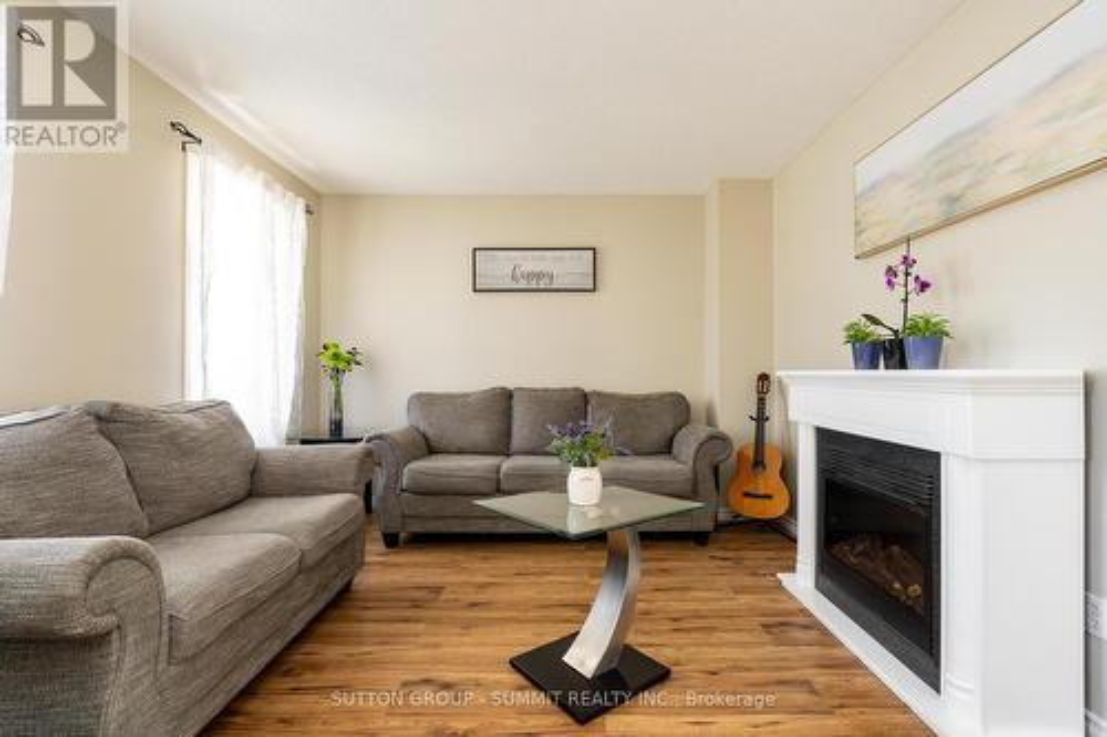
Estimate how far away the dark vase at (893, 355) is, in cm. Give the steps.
Edge pixels: (895, 337), (895, 370)
Real size: about 12.2 cm
Size in the image = 370 - 337 = 33 px
Focal length: about 510 px
Distance from the camera = focal length * real size / size in the image = 510 * 12.2 / 33 = 188.5 cm
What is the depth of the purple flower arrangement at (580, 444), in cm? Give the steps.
Edge pixels: (547, 447), (612, 447)
Real size: about 24.5 cm
Size in the image = 612 - 547 = 65 px
Distance from the camera = focal length * real size / size in the image = 510 * 24.5 / 65 = 192.2 cm
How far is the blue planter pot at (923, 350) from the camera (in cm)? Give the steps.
Edge pixels: (905, 352), (942, 352)
Real size: about 13.3 cm
Size in the image = 942 - 905 = 37 px
Distance from the camera = focal length * real size / size in the image = 510 * 13.3 / 37 = 183.3 cm
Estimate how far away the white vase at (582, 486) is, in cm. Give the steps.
Edge pixels: (584, 466), (584, 506)
Real size: about 14.7 cm
Size in the image = 506 - 466 = 40 px
Distance from the camera = focal length * real size / size in the image = 510 * 14.7 / 40 = 187.4 cm
